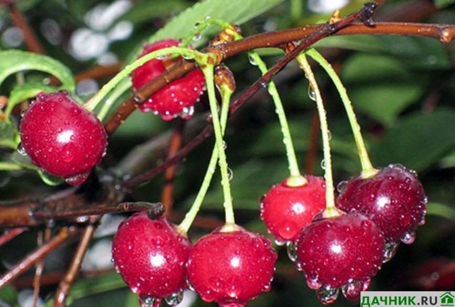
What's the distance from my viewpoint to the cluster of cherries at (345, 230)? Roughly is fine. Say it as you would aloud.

Twenty-four centimetres

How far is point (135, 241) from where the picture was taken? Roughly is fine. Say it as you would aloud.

Twenty-five centimetres

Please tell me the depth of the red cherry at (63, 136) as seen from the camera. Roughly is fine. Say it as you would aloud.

Twenty-four centimetres

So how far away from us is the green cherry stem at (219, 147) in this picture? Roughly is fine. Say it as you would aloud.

Twenty-five centimetres

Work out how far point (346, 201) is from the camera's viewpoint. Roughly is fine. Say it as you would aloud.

Twenty-six centimetres

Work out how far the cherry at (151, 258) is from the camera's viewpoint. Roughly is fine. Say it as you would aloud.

Twenty-five centimetres

